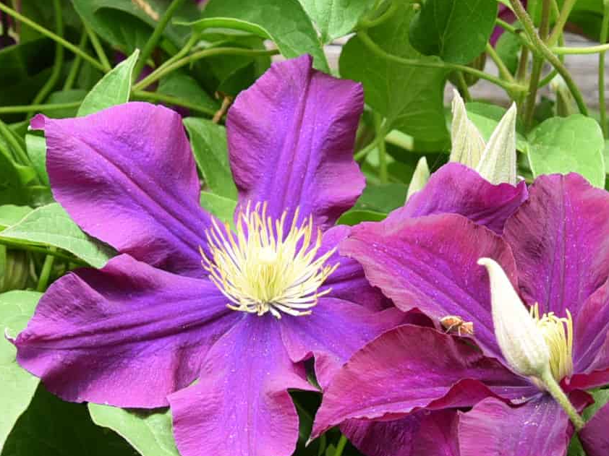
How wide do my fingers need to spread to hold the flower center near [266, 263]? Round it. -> 0.03 meters
